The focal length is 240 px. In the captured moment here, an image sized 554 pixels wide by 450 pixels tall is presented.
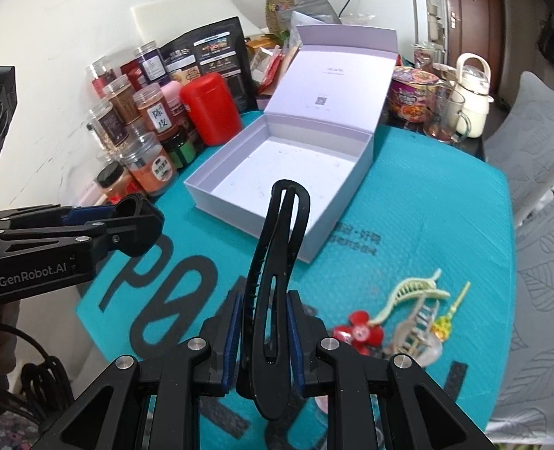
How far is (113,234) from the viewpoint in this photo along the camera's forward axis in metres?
0.11

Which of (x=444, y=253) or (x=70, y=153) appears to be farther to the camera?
(x=70, y=153)

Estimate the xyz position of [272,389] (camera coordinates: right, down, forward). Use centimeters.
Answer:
(-0.1, 6.3, 7.8)

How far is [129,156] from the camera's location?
37.3cm

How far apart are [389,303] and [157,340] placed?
0.28 m

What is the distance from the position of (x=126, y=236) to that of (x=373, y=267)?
260 mm

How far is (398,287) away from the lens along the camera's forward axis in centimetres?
23.2

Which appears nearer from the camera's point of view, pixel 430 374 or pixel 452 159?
pixel 430 374

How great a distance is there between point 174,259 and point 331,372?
32.4cm

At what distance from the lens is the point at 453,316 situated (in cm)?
21.0

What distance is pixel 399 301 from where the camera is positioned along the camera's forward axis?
22.9 cm

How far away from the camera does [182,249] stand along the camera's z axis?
1.137 ft

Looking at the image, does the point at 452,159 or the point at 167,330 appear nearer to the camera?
the point at 167,330

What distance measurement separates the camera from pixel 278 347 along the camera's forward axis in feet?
0.30

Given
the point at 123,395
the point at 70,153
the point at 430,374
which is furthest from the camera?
the point at 70,153

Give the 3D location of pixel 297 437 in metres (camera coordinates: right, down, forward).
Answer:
(0.024, 0.211, 0.170)

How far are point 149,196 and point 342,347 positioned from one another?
486mm

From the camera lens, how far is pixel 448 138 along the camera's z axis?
0.38 meters

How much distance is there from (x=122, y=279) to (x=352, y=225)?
0.37 meters

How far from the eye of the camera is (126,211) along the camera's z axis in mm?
154

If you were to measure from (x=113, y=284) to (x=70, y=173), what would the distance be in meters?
0.32

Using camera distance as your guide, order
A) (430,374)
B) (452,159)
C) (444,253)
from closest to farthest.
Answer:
(430,374), (444,253), (452,159)

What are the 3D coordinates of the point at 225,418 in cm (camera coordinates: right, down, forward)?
(-5.1, 20.4, 19.1)
